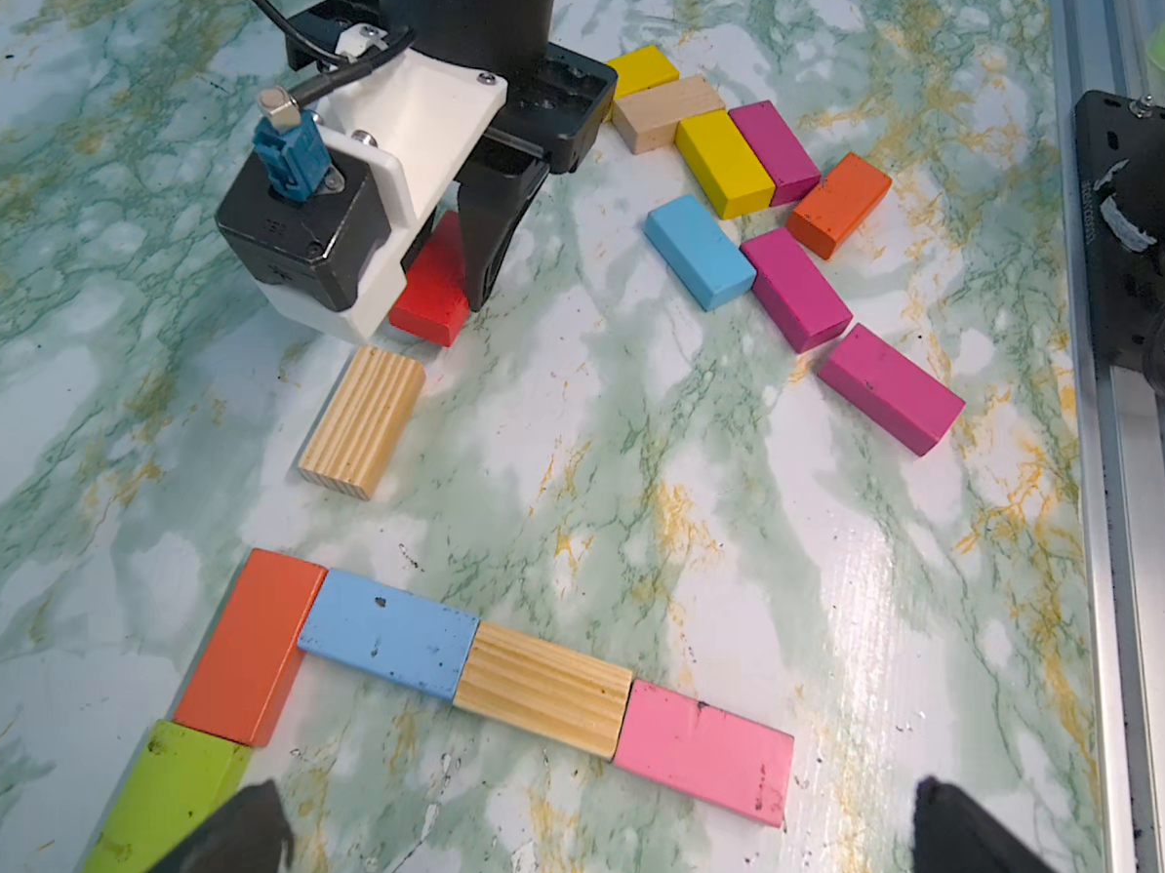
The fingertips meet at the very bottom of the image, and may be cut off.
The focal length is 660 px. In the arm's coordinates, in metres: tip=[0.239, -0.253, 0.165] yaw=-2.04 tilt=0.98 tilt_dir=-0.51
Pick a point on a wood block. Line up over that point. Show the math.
Wood block: at (538, 686)
Where the gripper would land: (560, 830)
Offset right in the picture ≈ -0.009 m
Offset up in the picture ≈ 0.042 m
Picture right, in the arm's axes = (cos(yaw), sin(yaw)) = (cos(-2.04), sin(-2.04)) = (-0.452, -0.892)
Picture up, in the arm's axes = (-sin(yaw), cos(yaw)) = (0.892, -0.452)
Move = offset right × picture right + offset up × picture up = -0.009 × (-0.452, -0.892) + 0.042 × (0.892, -0.452) = (0.042, -0.011) m
New position = tip + move = (0.239, -0.253) + (0.042, -0.011) = (0.281, -0.264) m
Length of the move = √(0.042² + (-0.011)²) = 0.043 m
Lined up before moving (within 0.02 m)? 0.043 ≥ 0.02, so no
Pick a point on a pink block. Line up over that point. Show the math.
Pink block: at (701, 750)
Where the gripper would land: (560, 830)
Offset right in the picture ≈ 0.048 m
Offset up in the picture ≈ 0.023 m
Picture right, in the arm's axes = (cos(yaw), sin(yaw)) = (cos(-2.04), sin(-2.04)) = (-0.452, -0.892)
Picture up, in the arm's axes = (-sin(yaw), cos(yaw)) = (0.892, -0.452)
Move = offset right × picture right + offset up × picture up = 0.048 × (-0.452, -0.892) + 0.023 × (0.892, -0.452) = (-0.001, -0.053) m
New position = tip + move = (0.239, -0.253) + (-0.001, -0.053) = (0.238, -0.306) m
Length of the move = √((-0.001)² + (-0.053)²) = 0.053 m
Lined up before moving (within 0.02 m)? 0.053 ≥ 0.02, so no
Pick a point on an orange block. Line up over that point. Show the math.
Orange block: at (252, 657)
Where the gripper would land: (560, 830)
Offset right in the picture ≈ -0.111 m
Offset up in the picture ≈ 0.050 m
Picture right, in the arm's axes = (cos(yaw), sin(yaw)) = (cos(-2.04), sin(-2.04)) = (-0.452, -0.892)
Picture up, in the arm's axes = (-sin(yaw), cos(yaw)) = (0.892, -0.452)
Move = offset right × picture right + offset up × picture up = -0.111 × (-0.452, -0.892) + 0.050 × (0.892, -0.452) = (0.095, 0.076) m
New position = tip + move = (0.239, -0.253) + (0.095, 0.076) = (0.334, -0.177) m
Length of the move = √(0.095² + 0.076²) = 0.122 m
Lined up before moving (within 0.02 m)? 0.122 ≥ 0.02, so no
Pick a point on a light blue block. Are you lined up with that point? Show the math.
Light blue block: at (375, 628)
Where the gripper would land: (560, 830)
Offset right in the picture ≈ -0.069 m
Offset up in the picture ≈ 0.060 m
Picture right, in the arm's axes = (cos(yaw), sin(yaw)) = (cos(-2.04), sin(-2.04)) = (-0.452, -0.892)
Picture up, in the arm's axes = (-sin(yaw), cos(yaw)) = (0.892, -0.452)
Move = offset right × picture right + offset up × picture up = -0.069 × (-0.452, -0.892) + 0.060 × (0.892, -0.452) = (0.085, 0.034) m
New position = tip + move = (0.239, -0.253) + (0.085, 0.034) = (0.324, -0.219) m
Length of the move = √(0.085² + 0.034²) = 0.092 m
Lined up (within 0.02 m)? 0.092 ≥ 0.02, so no
